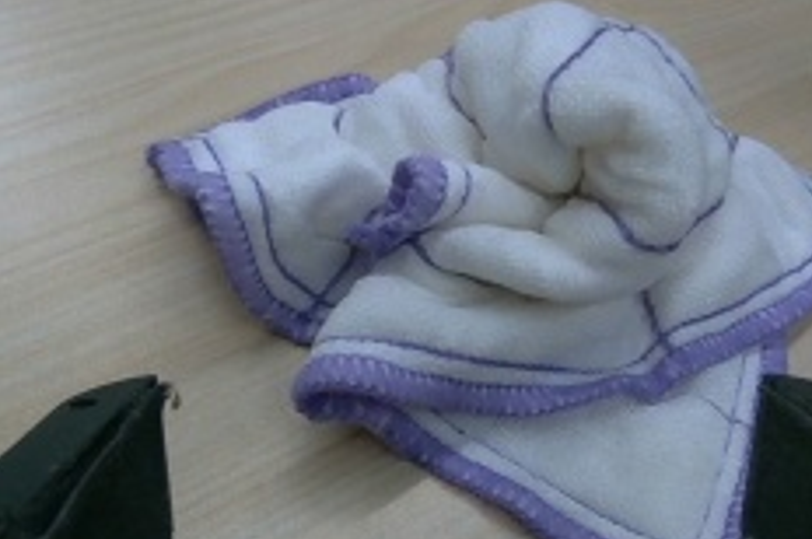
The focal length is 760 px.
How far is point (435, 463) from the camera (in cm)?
14.0
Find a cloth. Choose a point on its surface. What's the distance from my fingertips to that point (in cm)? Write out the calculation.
Where the fingertips would meet: pixel (467, 404), depth ≈ 11.2 cm
Cloth: pixel (533, 274), depth ≈ 14.0 cm
Forward = object depth - fingertip depth = 14.0 - 11.2 = 2.8 cm
Right of the fingertips ≈ 1.5 cm
Down from the fingertips ≈ -2.2 cm
Straight-line distance = sqrt(forward^2 + right^2 + down^2) = sqrt(2.8^2 + 1.5^2 + (-2.2)^2) = 3.9 cm
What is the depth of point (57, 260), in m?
0.161
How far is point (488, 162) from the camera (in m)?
0.146
